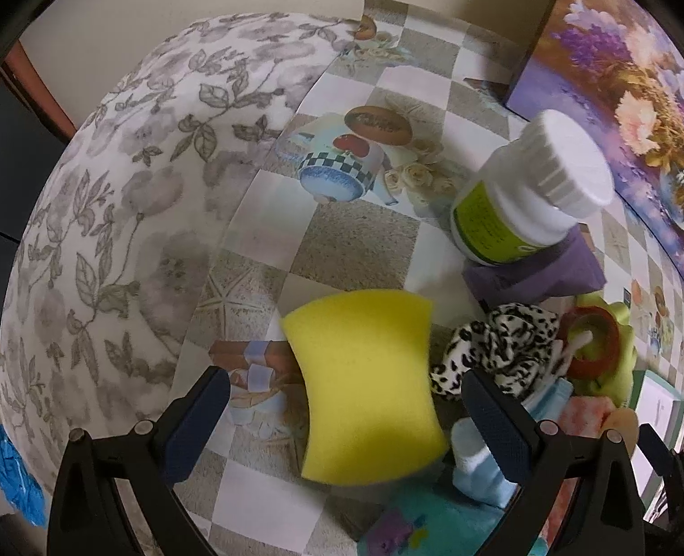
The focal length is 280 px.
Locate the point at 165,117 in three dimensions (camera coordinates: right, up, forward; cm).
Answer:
(-16.7, 15.4, 19.0)

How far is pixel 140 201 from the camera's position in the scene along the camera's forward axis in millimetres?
168

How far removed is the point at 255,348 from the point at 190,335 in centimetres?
4.4

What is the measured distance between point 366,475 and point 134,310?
17.7 centimetres

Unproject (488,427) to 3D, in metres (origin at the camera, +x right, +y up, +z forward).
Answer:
(0.051, -0.051, 0.075)

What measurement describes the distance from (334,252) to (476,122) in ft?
0.607

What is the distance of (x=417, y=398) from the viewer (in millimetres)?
120

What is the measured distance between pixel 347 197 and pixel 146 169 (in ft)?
0.561

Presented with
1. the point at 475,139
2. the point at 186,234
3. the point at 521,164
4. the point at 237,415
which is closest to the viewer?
the point at 521,164

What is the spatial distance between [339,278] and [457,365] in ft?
0.270

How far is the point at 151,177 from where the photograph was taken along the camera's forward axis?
0.174 m

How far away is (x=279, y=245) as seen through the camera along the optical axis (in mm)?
165

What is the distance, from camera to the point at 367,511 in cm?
12.8

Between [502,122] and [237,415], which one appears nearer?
[237,415]

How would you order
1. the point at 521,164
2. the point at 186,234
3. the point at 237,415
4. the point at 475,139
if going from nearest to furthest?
the point at 521,164 < the point at 237,415 < the point at 186,234 < the point at 475,139

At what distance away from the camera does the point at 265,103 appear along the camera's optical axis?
193mm

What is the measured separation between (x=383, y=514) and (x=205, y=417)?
0.434 ft

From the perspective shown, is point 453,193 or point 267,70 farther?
point 267,70

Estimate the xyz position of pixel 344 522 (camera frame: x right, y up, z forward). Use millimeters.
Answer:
(2, -157, 125)

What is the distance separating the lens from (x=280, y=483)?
0.131 metres

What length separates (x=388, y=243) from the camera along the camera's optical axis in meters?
0.169

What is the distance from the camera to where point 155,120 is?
18.9 cm

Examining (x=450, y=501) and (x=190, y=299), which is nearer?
(x=450, y=501)
